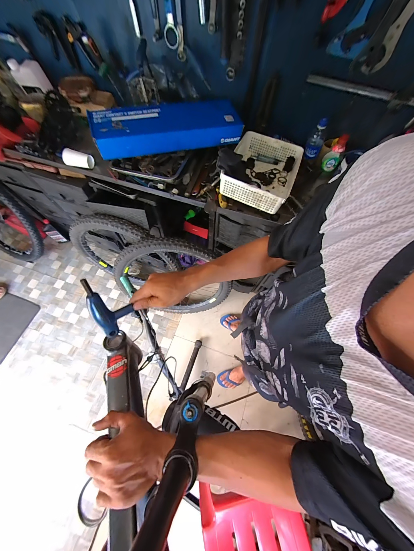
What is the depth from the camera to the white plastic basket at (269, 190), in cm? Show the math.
Edge pixels: (272, 137), (246, 205)
Physical size across the view ≈ 28.6 cm
Size in pixels = √((272 - 246)² + (205 - 137)²) = 73 px
Focal length ≈ 190 px
Distance = focal length · physical size / size in pixels = 190 · 28.6 / 73 = 74.4 cm
